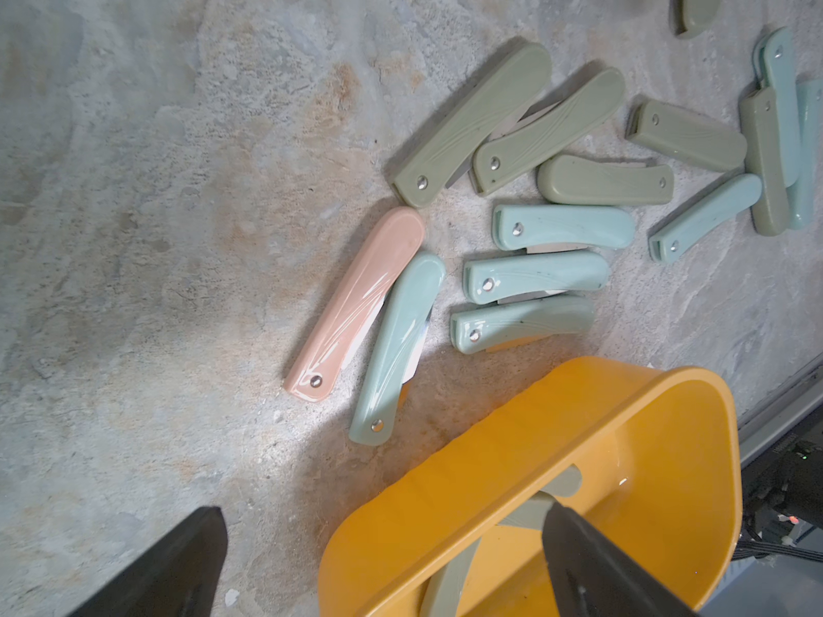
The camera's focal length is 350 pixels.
[request] Where is the teal knife at <415, 290> relative to my fingertips, in my own frame?
[reply] Right: 1.3cm, up: 2.6cm, forward: 9.3cm.
